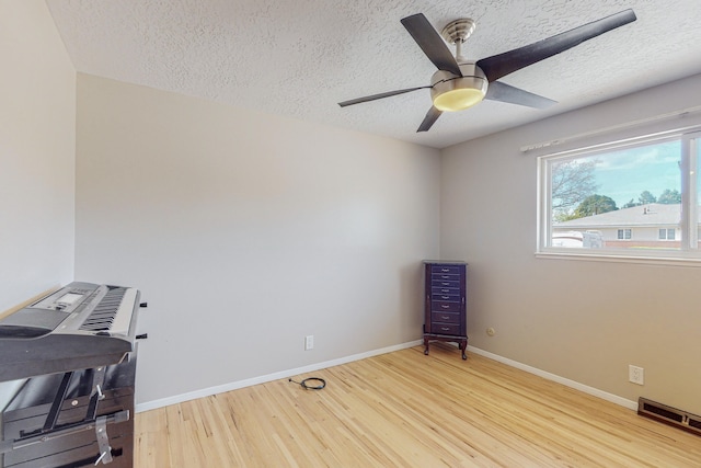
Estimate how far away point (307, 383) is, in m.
2.742
